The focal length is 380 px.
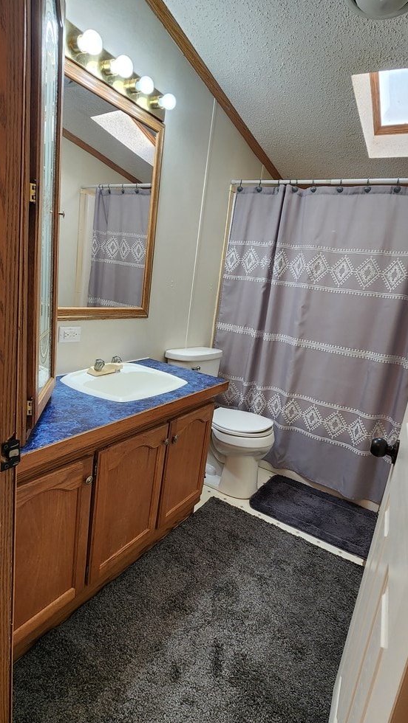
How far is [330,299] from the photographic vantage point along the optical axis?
2.36 m

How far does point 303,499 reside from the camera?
7.97 feet

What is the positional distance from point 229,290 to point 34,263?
1820mm

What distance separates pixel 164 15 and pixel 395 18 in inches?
39.2

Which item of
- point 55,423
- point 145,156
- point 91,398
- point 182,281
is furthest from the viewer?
point 182,281

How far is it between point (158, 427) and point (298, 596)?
971 mm

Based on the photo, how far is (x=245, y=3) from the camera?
161cm

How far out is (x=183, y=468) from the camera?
72.4 inches

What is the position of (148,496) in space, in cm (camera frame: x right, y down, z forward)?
(-23, 57, 161)

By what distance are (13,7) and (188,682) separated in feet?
5.67

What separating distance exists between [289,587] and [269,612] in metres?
0.18

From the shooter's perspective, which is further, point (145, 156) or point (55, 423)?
point (145, 156)

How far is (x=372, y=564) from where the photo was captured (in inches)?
39.0

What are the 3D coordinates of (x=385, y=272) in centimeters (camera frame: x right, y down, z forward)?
(104, -51, 219)

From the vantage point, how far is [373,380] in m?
2.27

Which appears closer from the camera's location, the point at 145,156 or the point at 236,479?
the point at 145,156

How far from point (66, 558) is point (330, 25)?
7.57ft

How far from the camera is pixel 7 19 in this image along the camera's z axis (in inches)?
22.1

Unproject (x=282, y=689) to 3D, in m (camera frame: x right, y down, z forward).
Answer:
(0.26, 1.09, 1.26)

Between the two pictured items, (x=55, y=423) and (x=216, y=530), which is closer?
(x=55, y=423)

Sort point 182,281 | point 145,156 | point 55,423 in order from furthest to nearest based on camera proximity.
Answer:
point 182,281 > point 145,156 > point 55,423

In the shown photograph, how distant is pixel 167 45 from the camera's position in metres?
1.85

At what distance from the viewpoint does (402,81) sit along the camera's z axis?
201 cm
